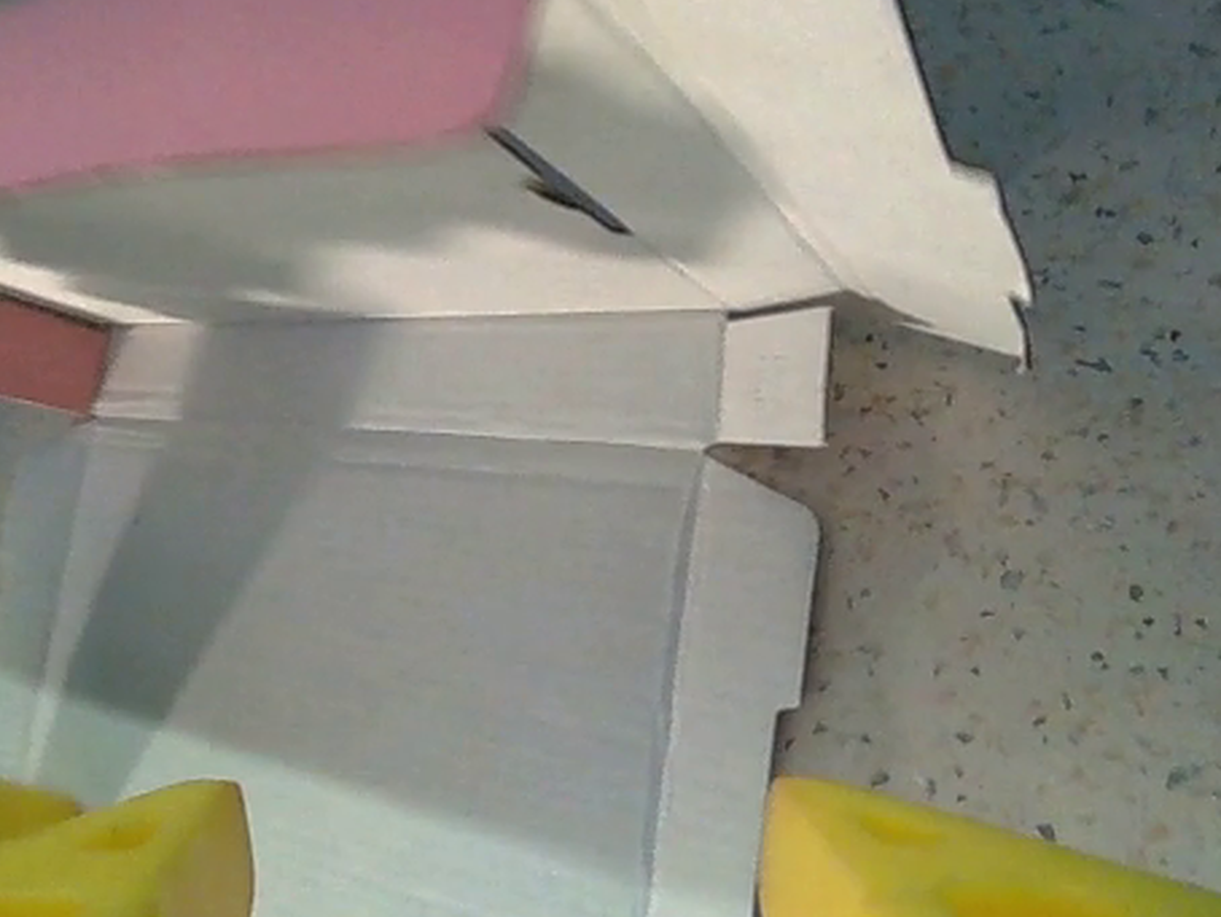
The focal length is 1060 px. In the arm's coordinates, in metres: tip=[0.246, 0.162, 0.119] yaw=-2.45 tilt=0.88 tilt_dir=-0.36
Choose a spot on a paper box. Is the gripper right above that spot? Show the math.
Paper box: at (420, 227)
Spot straight below the gripper: (831, 781)
Offset right in the picture ≈ -0.046 m
Offset up in the picture ≈ 0.094 m
Picture right, in the arm's axes = (cos(yaw), sin(yaw)) = (cos(-2.45), sin(-2.45)) = (-0.770, -0.638)
Picture up, in the arm's axes = (-sin(yaw), cos(yaw)) = (0.638, -0.770)
Move = offset right × picture right + offset up × picture up = -0.046 × (-0.770, -0.638) + 0.094 × (0.638, -0.770) = (0.095, -0.043) m
Target = tip + move = (0.246, 0.162) + (0.095, -0.043) = (0.341, 0.119) m
Distance to move = √(0.095² + (-0.043)²) = 0.104 m
Lined up (within 0.02 m)? 0.104 ≥ 0.02, so no
